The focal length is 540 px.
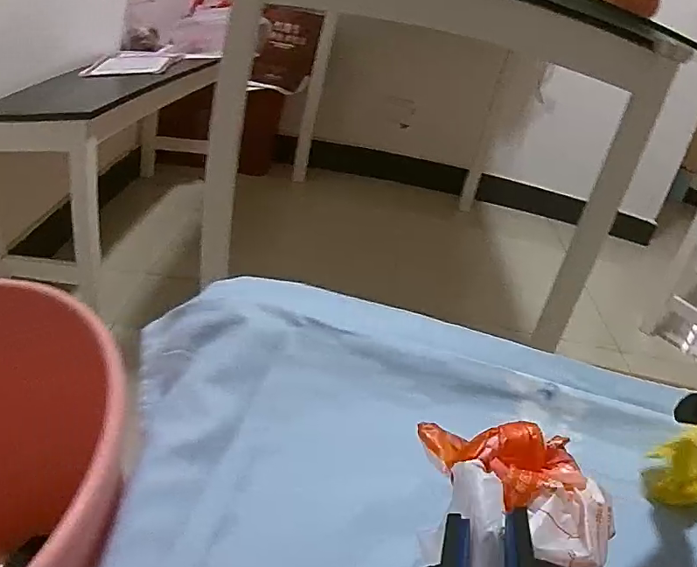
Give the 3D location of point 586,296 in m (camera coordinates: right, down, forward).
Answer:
(0.717, 0.024, 1.530)

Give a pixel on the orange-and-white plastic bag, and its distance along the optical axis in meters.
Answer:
(527,489), 0.125 meters

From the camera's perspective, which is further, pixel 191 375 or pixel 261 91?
pixel 261 91

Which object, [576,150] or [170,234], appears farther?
[576,150]

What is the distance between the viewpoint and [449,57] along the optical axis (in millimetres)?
1764

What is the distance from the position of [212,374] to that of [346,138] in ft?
5.826

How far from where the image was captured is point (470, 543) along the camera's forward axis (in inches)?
4.21

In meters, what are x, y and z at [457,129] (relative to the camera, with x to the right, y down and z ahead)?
(0.370, -0.567, 1.889)

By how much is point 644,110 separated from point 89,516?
822mm

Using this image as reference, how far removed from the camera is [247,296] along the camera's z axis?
1.001ft

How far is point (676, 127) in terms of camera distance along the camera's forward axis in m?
1.786

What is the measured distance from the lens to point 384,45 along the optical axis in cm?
176.2

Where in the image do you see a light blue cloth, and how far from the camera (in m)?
(309, 442), 0.242 m

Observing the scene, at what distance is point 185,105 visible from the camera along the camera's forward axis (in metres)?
1.736

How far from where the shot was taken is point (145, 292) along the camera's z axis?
47.05 inches

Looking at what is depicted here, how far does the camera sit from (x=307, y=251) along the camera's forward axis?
1.458 metres

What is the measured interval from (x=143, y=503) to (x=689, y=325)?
1611 mm

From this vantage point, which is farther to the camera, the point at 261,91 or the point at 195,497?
the point at 261,91

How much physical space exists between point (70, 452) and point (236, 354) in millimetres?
113

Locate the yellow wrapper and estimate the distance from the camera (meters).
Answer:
(694, 469), 0.223 meters
